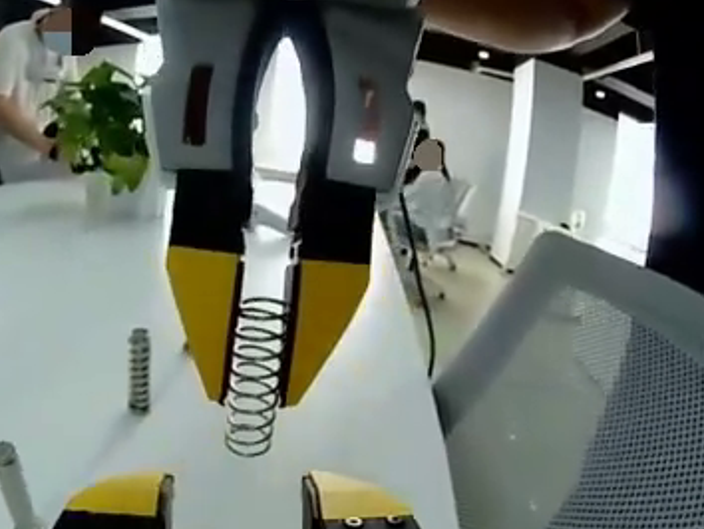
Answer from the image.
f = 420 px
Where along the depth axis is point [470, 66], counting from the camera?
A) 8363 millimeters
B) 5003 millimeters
B) 5003 millimeters
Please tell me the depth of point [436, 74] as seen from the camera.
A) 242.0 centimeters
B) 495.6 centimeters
B) 495.6 centimeters
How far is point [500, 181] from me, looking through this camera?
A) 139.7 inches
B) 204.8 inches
B) 204.8 inches
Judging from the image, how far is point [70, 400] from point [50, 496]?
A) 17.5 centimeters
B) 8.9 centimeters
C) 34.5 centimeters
B) 8.9 centimeters
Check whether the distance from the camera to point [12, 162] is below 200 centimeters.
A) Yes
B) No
A) Yes
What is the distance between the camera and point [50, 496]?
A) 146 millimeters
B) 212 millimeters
A) 146 millimeters
